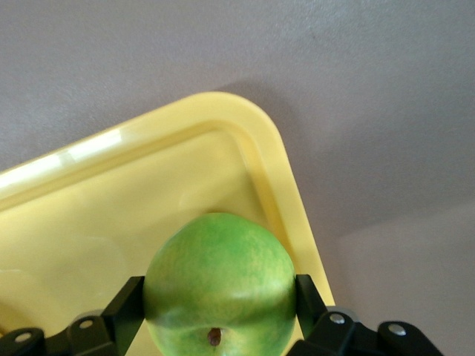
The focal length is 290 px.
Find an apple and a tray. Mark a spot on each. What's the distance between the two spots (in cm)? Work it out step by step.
Apple: pixel (220, 282), depth ≈ 12.5 cm
Tray: pixel (90, 209), depth ≈ 19.0 cm
Offset across the image ≈ 9.4 cm
Depth offset = 19.0 - 12.5 = 6.5 cm
Total distance = √(offset across the image² + depth offset²) = √(9.4² + 6.5²) = 11.4 cm
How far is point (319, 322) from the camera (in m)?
0.105
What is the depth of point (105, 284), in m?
0.211
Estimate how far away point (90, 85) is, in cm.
16.7
